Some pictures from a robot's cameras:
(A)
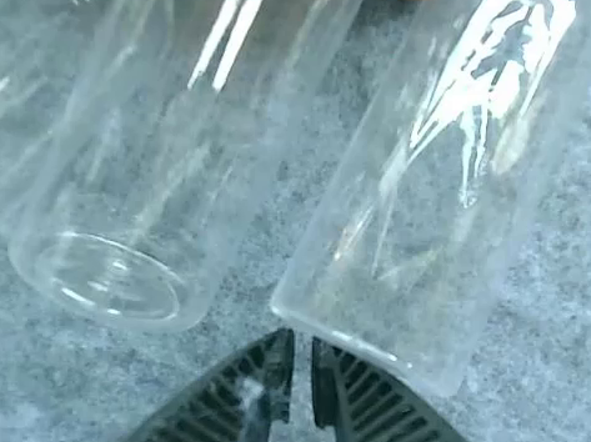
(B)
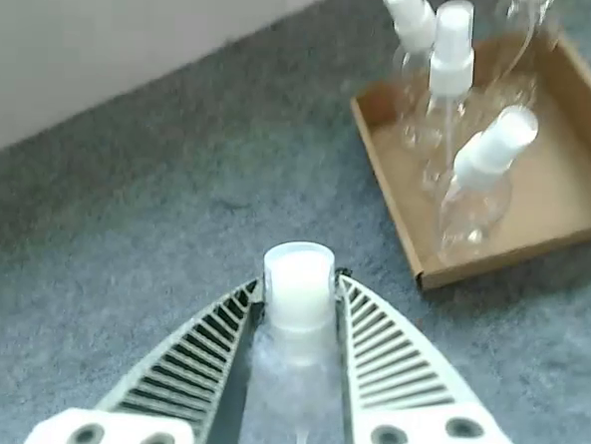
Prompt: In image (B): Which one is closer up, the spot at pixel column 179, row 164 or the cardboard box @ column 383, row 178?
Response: That's the cardboard box @ column 383, row 178.

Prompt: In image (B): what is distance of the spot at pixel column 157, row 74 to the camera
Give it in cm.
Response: 48.5 cm, roughly.

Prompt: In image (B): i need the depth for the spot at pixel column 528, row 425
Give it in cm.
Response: Estimated at 27.8 cm.

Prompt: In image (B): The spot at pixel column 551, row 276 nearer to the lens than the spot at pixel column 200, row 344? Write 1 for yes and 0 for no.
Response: 0

